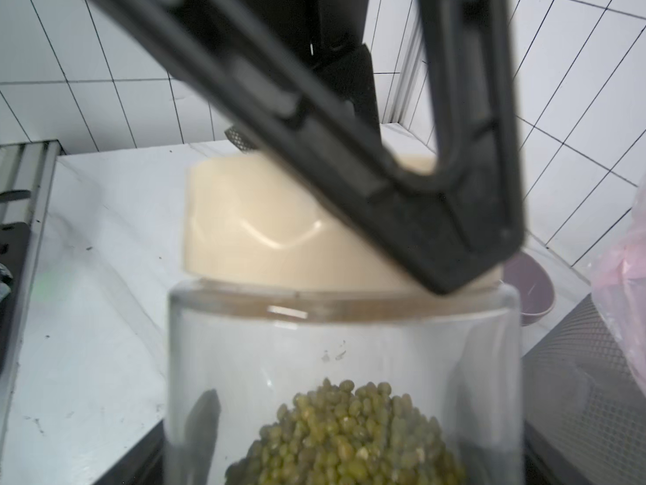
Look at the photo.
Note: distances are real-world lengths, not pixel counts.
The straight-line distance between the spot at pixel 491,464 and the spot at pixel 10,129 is 713mm.
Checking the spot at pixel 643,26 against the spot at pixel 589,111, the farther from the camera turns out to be the spot at pixel 589,111.
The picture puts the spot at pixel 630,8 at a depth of 369mm.
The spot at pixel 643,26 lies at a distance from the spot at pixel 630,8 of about 30mm.
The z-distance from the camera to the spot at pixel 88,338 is 318mm.
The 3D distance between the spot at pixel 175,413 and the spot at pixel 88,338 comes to 324mm.
